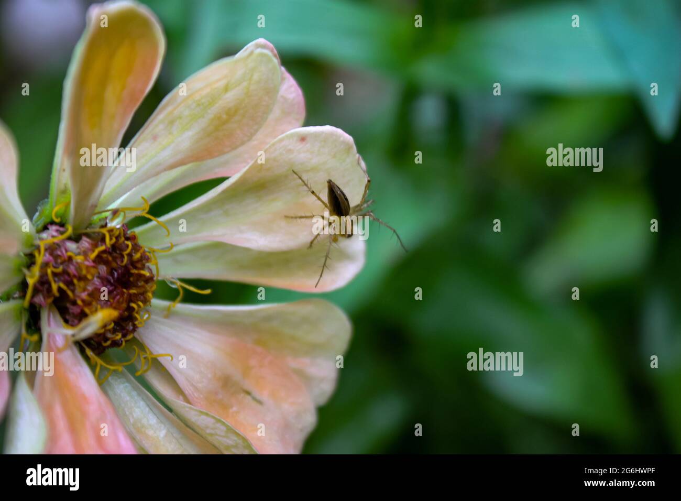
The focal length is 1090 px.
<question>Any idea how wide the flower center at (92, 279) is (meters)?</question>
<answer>0.015 m wide.</answer>
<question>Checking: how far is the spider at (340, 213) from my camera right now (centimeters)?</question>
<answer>12.9 cm or so.</answer>
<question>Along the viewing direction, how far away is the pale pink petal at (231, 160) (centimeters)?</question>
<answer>About 13.3 cm from the camera.</answer>
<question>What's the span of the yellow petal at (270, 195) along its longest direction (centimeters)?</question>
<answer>Looks like 2.8 cm.</answer>
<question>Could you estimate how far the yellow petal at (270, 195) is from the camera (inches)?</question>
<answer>Around 5.2 in.</answer>
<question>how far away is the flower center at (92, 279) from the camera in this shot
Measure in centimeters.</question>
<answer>Around 12.7 cm.</answer>
